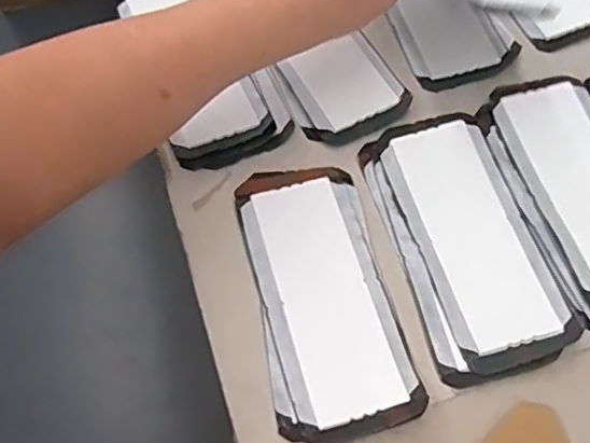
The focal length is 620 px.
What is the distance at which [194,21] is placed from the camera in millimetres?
329

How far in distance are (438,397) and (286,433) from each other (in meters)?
0.087

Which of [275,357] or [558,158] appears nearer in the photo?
[275,357]

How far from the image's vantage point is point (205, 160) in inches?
16.19

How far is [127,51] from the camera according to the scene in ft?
1.027

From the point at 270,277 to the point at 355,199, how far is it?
2.99 inches

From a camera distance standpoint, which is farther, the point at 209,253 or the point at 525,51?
the point at 525,51

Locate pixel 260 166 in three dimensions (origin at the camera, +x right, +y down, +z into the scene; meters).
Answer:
(-0.023, -0.036, 0.409)

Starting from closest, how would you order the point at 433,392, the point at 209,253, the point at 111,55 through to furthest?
the point at 111,55 < the point at 433,392 < the point at 209,253

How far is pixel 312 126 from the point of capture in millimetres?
430

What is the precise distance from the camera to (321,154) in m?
0.416

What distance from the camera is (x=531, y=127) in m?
0.418

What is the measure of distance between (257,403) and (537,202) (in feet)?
0.709

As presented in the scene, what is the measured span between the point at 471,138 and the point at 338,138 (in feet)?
0.290

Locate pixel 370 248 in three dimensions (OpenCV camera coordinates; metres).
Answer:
(0.047, 0.017, 0.382)

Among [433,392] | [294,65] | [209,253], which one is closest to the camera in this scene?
[433,392]

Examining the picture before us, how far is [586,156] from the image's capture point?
1.348 feet

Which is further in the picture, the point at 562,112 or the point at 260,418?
the point at 562,112

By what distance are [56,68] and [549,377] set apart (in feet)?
1.011

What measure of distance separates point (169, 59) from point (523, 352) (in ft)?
0.824

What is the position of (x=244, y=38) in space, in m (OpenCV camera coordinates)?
(-0.028, -0.103, 0.347)

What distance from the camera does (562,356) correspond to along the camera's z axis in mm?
351

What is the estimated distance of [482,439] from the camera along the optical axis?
33.5 centimetres
